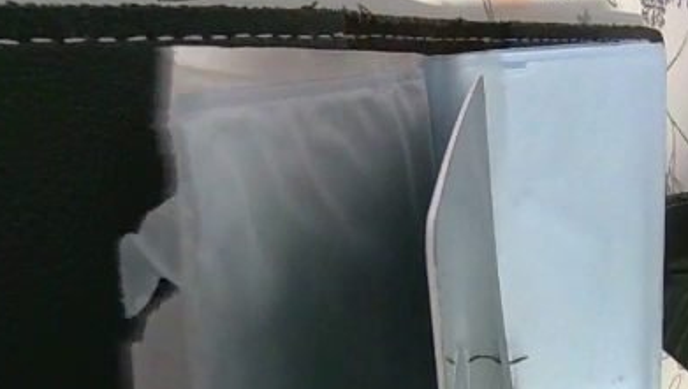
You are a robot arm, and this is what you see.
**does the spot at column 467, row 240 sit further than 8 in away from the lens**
No.

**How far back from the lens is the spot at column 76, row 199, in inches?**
3.3 in.

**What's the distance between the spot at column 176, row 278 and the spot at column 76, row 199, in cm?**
1.3 cm.

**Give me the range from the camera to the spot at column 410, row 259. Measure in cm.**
11.3 cm.

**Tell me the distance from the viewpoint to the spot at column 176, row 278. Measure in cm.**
8.7 cm.

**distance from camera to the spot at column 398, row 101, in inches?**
4.3 in.

